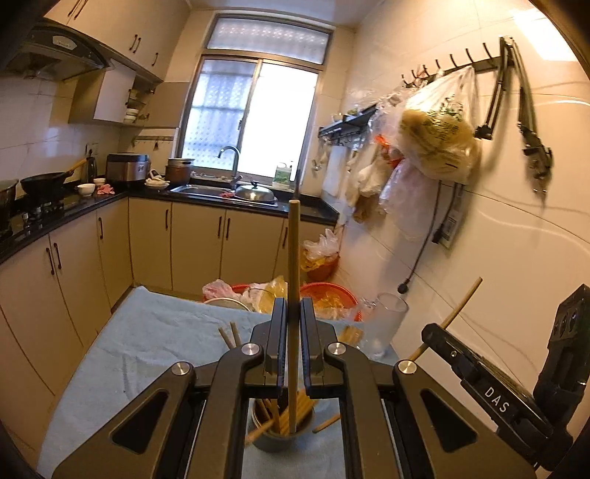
From the viewpoint of this photo, the holder located at (282, 429) is 20.9cm away.
Checking pixel (342, 174) against pixel (364, 245), the farther from the camera turns out to be pixel (342, 174).
The camera is separated from pixel (482, 316) by 37.1cm.
Checking pixel (357, 126) against pixel (271, 226), the one with less depth is pixel (357, 126).
The picture puts pixel (443, 363) at a depth of 44.5cm.
